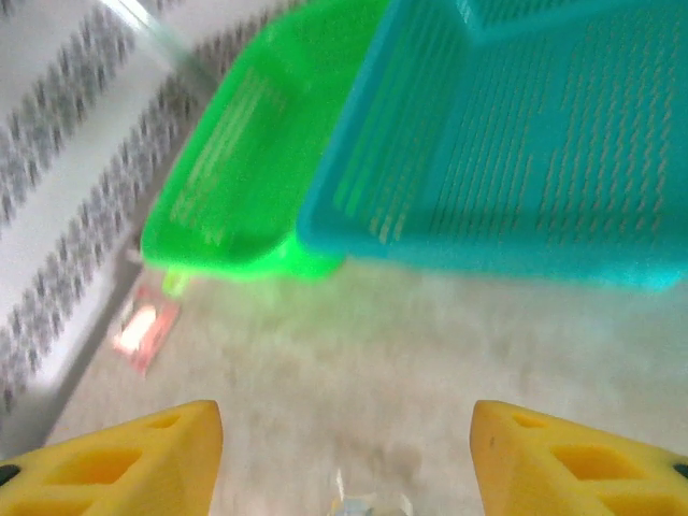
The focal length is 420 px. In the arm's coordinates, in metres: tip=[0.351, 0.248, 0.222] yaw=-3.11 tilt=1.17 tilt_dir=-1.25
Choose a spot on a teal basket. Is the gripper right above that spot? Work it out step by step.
Teal basket: at (510, 139)
Spot straight below the gripper: (554, 507)
Error right in the image ~ 0.044 m (as if seen from straight overhead; perspective puts the point's pixel left of the landing spot)
Error up in the image ~ 0.277 m
Image right, in the arm's axes = (cos(yaw), sin(yaw)) = (cos(-3.11), sin(-3.11)) = (-1.000, -0.032)
Image up, in the arm's axes = (-sin(yaw), cos(yaw)) = (0.032, -1.000)
Move = error right * image right + error up * image up = 0.044 * (-1.000, -0.032) + 0.277 * (0.032, -1.000) = (-0.035, -0.278) m
Goal = tip + move = (0.351, 0.248) + (-0.035, -0.278) = (0.316, -0.030) m
Length of the move = sqrt((-0.035)**2 + (-0.278)**2) = 0.280 m
Lined up (within 0.02 m)? 0.280 >= 0.02, so no
